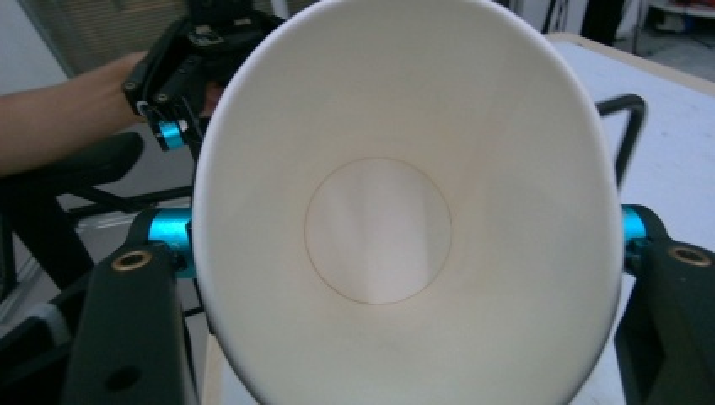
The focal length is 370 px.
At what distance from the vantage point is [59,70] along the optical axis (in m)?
2.067

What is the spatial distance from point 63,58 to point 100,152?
232.9 centimetres

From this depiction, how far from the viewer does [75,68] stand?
214.1 cm

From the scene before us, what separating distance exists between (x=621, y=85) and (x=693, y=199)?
0.682ft

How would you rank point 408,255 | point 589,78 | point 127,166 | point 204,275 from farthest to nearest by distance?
point 589,78 > point 127,166 > point 408,255 > point 204,275

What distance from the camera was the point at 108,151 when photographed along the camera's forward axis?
415 millimetres

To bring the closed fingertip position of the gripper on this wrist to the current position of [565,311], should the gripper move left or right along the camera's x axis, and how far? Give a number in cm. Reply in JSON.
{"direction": "right", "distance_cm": 2.8}

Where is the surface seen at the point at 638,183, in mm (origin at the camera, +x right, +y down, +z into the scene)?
(226, -15, 293)

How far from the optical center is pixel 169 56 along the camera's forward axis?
0.784 feet

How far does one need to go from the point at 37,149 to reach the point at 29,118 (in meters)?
0.030

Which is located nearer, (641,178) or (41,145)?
(641,178)

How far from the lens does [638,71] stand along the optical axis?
43.9 cm

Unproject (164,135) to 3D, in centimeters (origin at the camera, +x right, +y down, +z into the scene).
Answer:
(-11.2, -3.9, 21.3)

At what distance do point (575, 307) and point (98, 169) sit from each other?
46.5 centimetres

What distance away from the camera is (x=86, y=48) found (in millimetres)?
2116

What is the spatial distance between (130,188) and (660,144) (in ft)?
7.015

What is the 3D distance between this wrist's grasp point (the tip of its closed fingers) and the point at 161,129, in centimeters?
16.7

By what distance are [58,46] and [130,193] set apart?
1021mm

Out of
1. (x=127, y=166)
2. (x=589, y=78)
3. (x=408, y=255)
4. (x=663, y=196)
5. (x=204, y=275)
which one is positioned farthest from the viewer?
(x=589, y=78)

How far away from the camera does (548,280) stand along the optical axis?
0.066 meters

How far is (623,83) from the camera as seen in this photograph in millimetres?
424

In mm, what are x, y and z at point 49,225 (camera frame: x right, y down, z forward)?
(-372, 28, 440)

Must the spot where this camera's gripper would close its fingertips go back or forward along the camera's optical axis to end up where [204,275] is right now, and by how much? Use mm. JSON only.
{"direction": "back", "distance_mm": 55}

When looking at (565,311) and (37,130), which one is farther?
(37,130)

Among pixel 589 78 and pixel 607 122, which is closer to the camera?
pixel 607 122

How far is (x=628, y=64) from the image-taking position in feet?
1.496

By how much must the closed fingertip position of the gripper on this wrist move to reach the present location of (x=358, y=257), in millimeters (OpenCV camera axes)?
(-8, 8, -13)
